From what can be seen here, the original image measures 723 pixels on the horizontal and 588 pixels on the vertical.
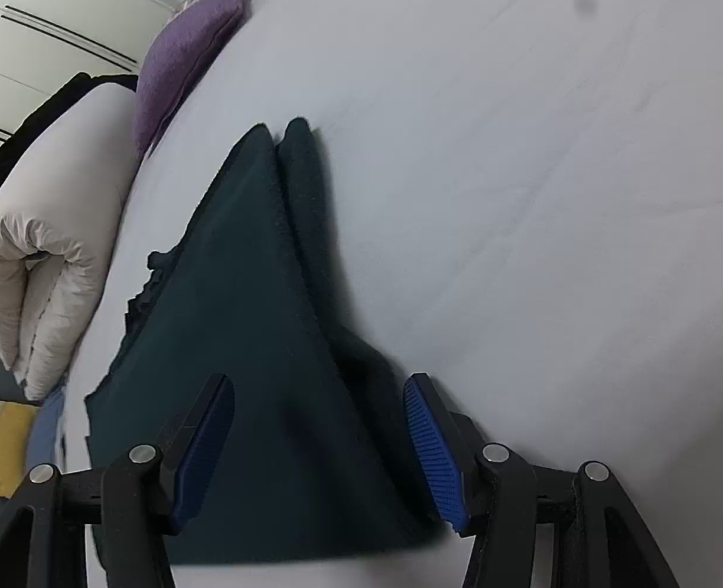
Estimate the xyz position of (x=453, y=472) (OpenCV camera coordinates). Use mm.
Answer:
(21, 39, 72)

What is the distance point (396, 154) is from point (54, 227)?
652mm

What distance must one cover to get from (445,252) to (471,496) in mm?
81

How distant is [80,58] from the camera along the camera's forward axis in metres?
1.473

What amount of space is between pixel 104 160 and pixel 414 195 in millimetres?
841

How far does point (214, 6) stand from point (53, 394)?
1.194 metres

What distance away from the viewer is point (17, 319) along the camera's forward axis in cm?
65.7

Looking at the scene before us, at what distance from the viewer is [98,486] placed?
5.7cm

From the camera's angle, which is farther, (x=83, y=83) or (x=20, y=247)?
(x=83, y=83)

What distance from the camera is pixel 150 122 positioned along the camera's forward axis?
0.600 meters

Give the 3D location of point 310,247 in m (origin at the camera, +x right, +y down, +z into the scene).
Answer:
(-0.023, -0.021, 0.164)

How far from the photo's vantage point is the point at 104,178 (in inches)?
25.12

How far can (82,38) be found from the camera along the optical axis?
137.5 centimetres

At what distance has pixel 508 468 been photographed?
7.0 centimetres

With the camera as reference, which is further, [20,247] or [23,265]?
[23,265]

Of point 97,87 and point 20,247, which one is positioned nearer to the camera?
point 20,247

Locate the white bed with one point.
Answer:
(564, 205)

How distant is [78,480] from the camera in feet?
0.185
